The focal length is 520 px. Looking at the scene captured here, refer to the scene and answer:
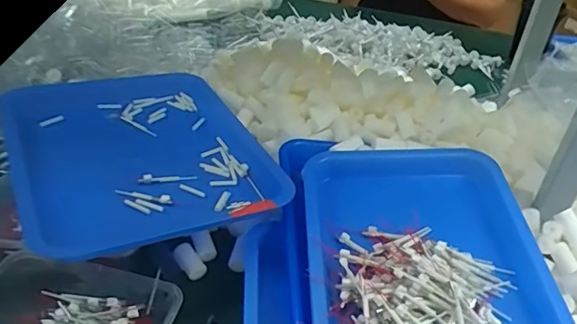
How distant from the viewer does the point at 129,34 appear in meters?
0.897

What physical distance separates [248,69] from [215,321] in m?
0.391

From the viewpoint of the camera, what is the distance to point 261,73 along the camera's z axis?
0.730 meters

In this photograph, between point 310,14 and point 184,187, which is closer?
point 184,187

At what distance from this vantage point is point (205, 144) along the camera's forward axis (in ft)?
2.107

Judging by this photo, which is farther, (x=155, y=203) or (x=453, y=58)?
(x=453, y=58)

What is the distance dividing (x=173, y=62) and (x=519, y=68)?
1.817ft

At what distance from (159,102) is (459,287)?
44.8 cm

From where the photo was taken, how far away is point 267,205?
1.721 ft

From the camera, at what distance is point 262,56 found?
0.737 meters

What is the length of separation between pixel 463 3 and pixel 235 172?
37.86 inches

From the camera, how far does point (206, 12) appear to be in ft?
3.387

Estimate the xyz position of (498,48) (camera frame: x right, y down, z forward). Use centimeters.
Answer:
(44.8, -24.3, 109.9)

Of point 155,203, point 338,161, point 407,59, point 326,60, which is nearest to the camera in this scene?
point 155,203

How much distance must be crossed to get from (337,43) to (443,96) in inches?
12.63

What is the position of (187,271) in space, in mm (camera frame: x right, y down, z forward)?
(-106, 115, 546)

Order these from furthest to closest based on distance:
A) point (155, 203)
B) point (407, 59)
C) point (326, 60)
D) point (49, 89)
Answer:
point (407, 59) → point (326, 60) → point (49, 89) → point (155, 203)

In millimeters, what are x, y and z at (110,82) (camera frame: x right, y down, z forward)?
(-239, -107, 699)

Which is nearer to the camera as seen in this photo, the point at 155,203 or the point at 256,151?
the point at 155,203

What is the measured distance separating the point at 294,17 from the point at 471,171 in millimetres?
585

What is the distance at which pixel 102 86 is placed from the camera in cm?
69.2

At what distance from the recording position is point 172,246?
1.850 feet

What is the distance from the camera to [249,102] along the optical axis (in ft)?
2.375
